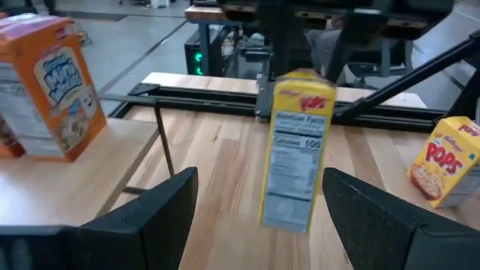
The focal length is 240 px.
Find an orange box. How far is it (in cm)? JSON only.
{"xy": [50, 109], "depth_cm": 21.2}
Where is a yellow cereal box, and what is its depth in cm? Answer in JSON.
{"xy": [304, 93], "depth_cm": 16.8}
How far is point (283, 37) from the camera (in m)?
0.201
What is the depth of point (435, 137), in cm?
37.0
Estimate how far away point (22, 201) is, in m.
0.207
